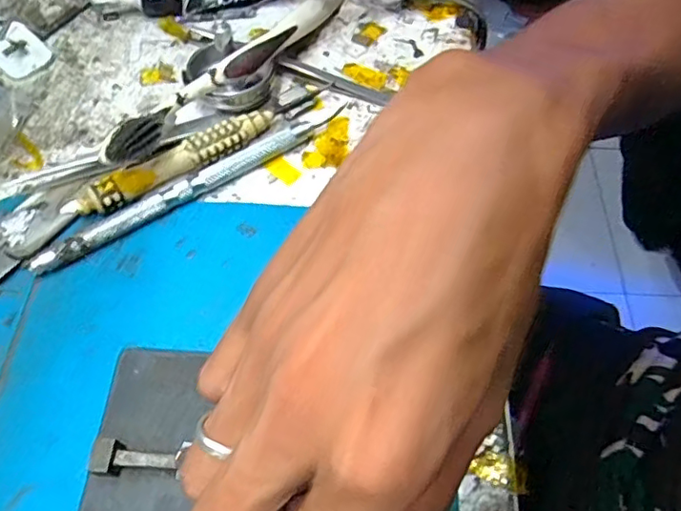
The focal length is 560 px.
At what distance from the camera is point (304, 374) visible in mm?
128

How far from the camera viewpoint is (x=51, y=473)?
18.8 centimetres

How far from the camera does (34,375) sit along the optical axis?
0.207 m

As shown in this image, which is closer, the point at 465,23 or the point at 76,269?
the point at 76,269

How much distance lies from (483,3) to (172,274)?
126.9cm

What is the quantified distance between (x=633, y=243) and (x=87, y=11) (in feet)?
4.028

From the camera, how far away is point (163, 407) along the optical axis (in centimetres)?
19.8

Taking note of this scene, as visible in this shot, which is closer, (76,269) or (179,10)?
(76,269)

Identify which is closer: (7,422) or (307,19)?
(7,422)

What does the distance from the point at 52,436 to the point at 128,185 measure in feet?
0.336

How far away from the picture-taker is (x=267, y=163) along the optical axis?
25.8 centimetres

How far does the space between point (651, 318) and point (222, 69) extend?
1.206 metres

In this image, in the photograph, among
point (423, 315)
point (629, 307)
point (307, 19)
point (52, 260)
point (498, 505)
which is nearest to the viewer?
point (423, 315)

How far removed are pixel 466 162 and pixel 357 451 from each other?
69mm

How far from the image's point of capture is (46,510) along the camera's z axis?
0.601ft

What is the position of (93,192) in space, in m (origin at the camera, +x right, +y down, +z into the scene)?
(-0.102, -0.026, 0.233)

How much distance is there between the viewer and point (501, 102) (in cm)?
13.9

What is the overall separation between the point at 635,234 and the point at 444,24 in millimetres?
1124

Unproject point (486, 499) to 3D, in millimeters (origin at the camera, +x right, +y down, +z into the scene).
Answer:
(49, 82, 189)

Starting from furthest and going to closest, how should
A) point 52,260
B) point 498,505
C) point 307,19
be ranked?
1. point 307,19
2. point 52,260
3. point 498,505

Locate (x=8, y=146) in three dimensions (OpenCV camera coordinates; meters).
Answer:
(-0.155, -0.051, 0.262)

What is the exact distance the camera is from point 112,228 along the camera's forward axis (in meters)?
0.230

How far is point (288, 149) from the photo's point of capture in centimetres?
25.9
